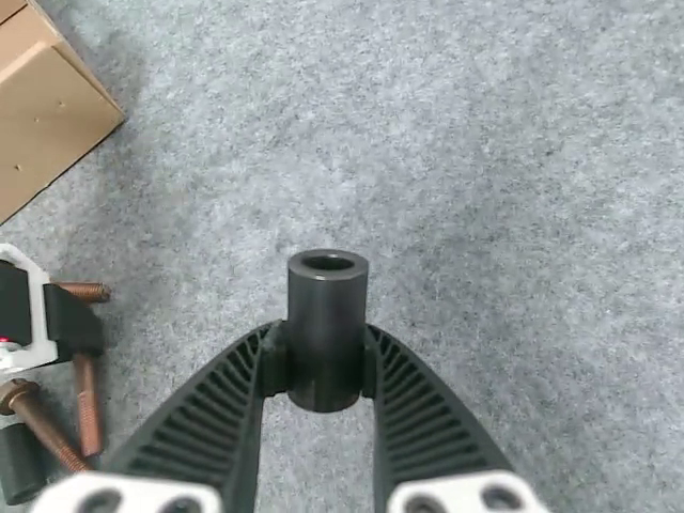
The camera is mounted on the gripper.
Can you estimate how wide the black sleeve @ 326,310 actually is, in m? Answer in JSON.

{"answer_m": 0.018}

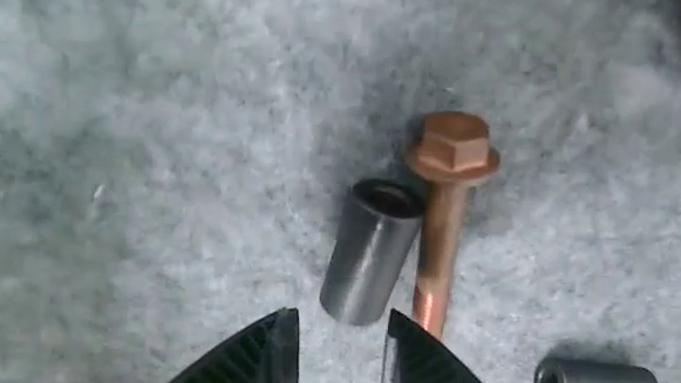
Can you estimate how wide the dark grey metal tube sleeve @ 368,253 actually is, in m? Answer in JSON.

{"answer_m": 0.017}

